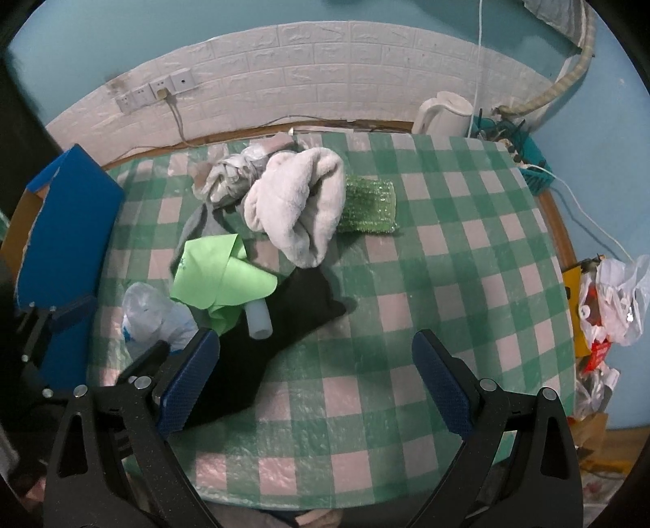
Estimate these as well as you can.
Looking at this photo, is the spot at (131, 236) or the spot at (411, 403) farther from where the picture was taken? Answer in a sentence. That would be the spot at (131, 236).
Looking at this photo, is the spot at (438, 433) or the spot at (178, 420) farther from where the picture was taken? Answer in a sentence. That would be the spot at (438, 433).
How far from the spot at (411, 403) is the spot at (131, 236) in cm? Tell me briefly. Best guess: 35.5 centimeters.
